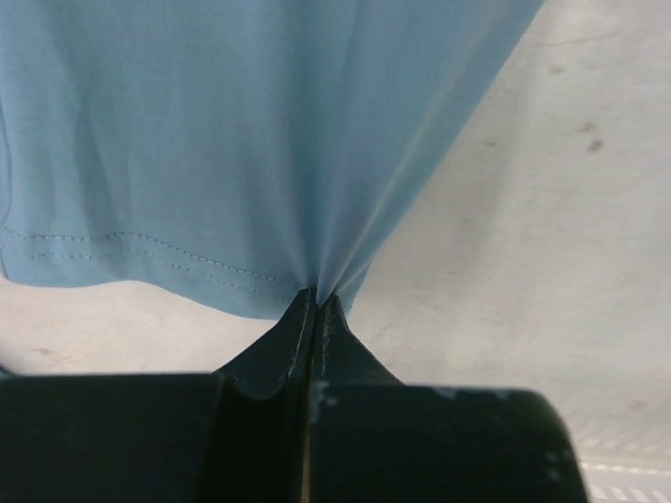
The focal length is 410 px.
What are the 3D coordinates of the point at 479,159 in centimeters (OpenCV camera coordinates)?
(4.2, -2.8, 11.8)

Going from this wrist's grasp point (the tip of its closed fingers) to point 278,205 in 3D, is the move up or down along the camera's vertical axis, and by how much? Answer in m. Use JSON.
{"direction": "up", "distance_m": 0.033}

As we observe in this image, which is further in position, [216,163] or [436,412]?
[216,163]

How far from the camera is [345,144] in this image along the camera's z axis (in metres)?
0.119

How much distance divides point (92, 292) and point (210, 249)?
0.057m

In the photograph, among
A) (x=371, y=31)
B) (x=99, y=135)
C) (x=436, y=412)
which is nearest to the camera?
(x=436, y=412)

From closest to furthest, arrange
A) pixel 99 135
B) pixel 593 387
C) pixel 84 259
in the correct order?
pixel 99 135
pixel 84 259
pixel 593 387

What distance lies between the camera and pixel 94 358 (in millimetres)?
191

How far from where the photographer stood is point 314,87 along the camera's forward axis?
11.1 cm

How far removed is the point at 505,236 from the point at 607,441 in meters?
0.153

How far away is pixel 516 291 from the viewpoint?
0.488 ft

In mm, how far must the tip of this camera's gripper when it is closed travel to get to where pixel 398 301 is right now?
30

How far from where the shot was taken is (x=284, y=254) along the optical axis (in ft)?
0.470

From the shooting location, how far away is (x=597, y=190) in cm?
12.2

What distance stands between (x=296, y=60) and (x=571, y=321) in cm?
13.6

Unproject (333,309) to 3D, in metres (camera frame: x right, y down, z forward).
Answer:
(0.000, 0.016, 0.124)

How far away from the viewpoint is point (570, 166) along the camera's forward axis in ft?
0.385

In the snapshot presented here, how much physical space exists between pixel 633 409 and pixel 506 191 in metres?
0.143

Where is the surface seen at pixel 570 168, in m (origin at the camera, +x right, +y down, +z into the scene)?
(0.068, -0.025, 0.118)

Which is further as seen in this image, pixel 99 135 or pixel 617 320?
pixel 617 320

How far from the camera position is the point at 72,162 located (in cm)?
13.1

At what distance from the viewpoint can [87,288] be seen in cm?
16.2

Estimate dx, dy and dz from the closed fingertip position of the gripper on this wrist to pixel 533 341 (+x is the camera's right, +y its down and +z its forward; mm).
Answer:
(85, 17, 16)

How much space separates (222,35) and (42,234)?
0.098 meters

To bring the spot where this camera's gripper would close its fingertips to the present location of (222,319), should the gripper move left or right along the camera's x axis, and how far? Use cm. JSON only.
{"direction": "left", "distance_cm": 4.0}

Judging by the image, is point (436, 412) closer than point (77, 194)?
Yes

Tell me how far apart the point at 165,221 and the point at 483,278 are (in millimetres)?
113
